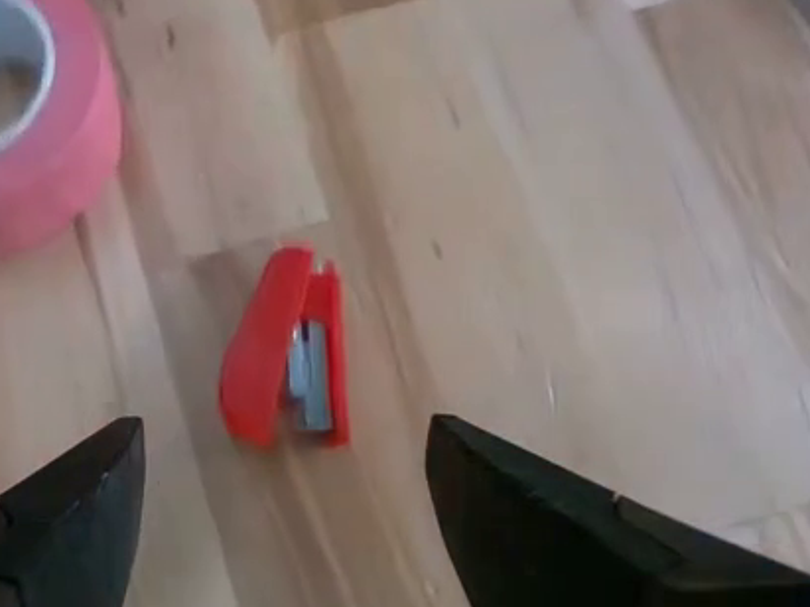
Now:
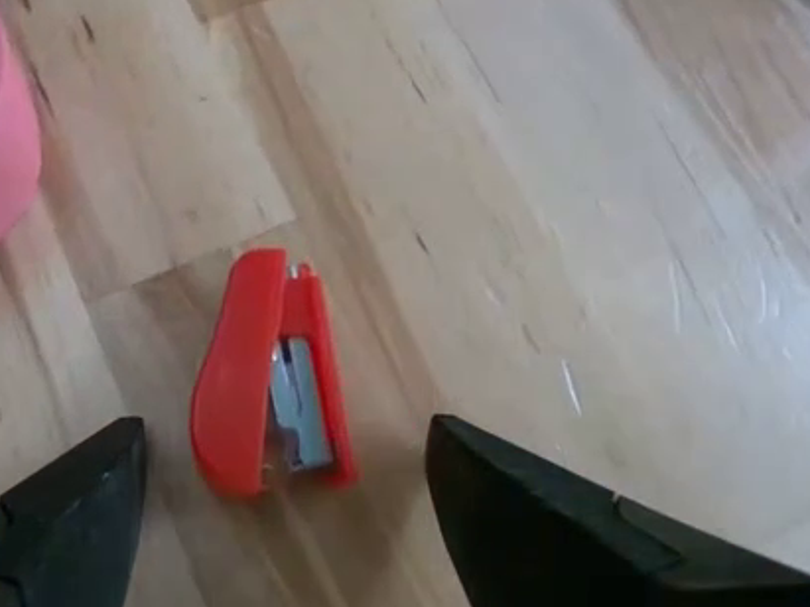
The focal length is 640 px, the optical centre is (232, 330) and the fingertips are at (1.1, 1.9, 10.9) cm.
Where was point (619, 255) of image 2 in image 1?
[613, 278]
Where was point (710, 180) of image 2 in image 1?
[708, 217]
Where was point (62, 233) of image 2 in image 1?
[131, 212]
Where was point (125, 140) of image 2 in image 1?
[192, 135]
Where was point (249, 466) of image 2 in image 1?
[263, 423]
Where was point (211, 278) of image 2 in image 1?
[252, 262]
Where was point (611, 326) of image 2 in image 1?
[595, 338]
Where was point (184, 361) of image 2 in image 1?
[221, 332]
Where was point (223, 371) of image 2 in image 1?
[249, 345]
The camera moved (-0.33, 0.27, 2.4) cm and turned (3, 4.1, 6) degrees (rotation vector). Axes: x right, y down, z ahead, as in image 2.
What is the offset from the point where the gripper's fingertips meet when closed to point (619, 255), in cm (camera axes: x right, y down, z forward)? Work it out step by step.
Same point in image 1: (613, 278)
Lens distortion: small
With the camera's turn undone = (613, 278) rotated by (-3, -4.1, -6) degrees = (547, 277)
Disparity in x = 547 - 619 = -72 px
Pixels from centre = 547 - 232 = 315 px
Depth = (focal length * move right - pixels from centre * move ahead) / disparity = (640 * (-0.33) - 315 * 2.4) / (-72) = (-211.2 - 756) / (-72) = -967.2 / (-72) = 13.4 cm
Right of the camera = (x - centre x) * depth / focal length = (619 - 232) * 13.4 / 640 = 8.1 cm
Down from the camera = (y - centre y) * depth / focal length = (255 - 330) * 13.4 / 640 = -1.6 cm
From the fingertips = (right, down, depth) - fingertips = (8.1, -1.6, 13.4) - (1.1, 1.9, 10.9) = (7.0, -3.5, 2.5) cm
Is that point where the fingertips would close? no
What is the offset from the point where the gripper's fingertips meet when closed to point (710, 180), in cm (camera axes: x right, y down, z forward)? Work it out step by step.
Same point in image 1: (708, 217)
Lens distortion: small
With the camera's turn undone = (708, 217) rotated by (-3, -4.1, -6) degrees = (625, 212)
Disparity in x = 625 - 710 = -85 px
Pixels from centre = 625 - 232 = 393 px
Depth = (focal length * move right - pixels from centre * move ahead) / disparity = (640 * (-0.33) - 393 * 2.4) / (-85) = (-211.2 - 943.2) / (-85) = -1154.4 / (-85) = 13.6 cm
Right of the camera = (x - centre x) * depth / focal length = (710 - 232) * 13.6 / 640 = 10.2 cm
Down from the camera = (y - centre y) * depth / focal length = (180 - 330) * 13.6 / 640 = -3.2 cm
From the fingertips = (right, down, depth) - fingertips = (10.2, -3.2, 13.6) - (1.1, 1.9, 10.9) = (9.1, -5.1, 2.7) cm
Is that point where the fingertips would close? no
